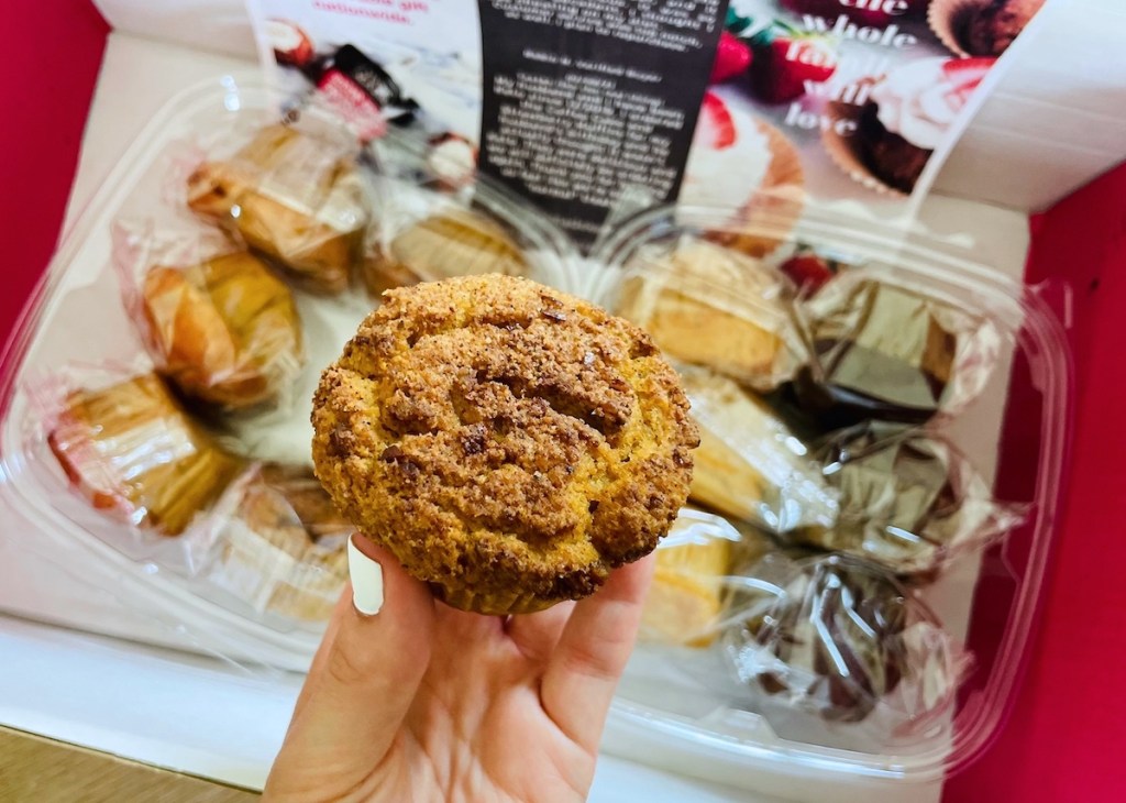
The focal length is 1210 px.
Q1. Can you tell if pixel (679, 217) is more than 30 cm away from the camera?
A1. Yep

Q2. Depth to pixel (117, 618), please. Reply in plain English.
A2. Relative to the camera, pixel (117, 618) sits at a depth of 48.1 cm.

Q3. i need the depth for the plastic clamshell container near (1002, 572)
Reply in plain English.
A3. The estimated depth of the plastic clamshell container near (1002, 572) from the camera is 48.8 cm.

Q4. How far is the chocolate muffin in plastic wrap near (843, 646) from me, looking through this camera? Reply in plain English.
A4. Seen from the camera, the chocolate muffin in plastic wrap near (843, 646) lies at a depth of 46.2 cm.

Q5. What's the as-the-crow-flies distance from the plastic clamshell container near (1002, 572) to the chocolate muffin in plastic wrap near (843, 646)? Reply in plain English.
A5. The estimated distance from the chocolate muffin in plastic wrap near (843, 646) to the plastic clamshell container near (1002, 572) is 7.8 cm.

Q6. Camera-to-pixel (964, 292) range? Reply in plain English.
A6. From the viewpoint of this photo, pixel (964, 292) is 49.6 cm away.

Q7. quick q: pixel (287, 598) under 83 cm from the cam?
A7. Yep

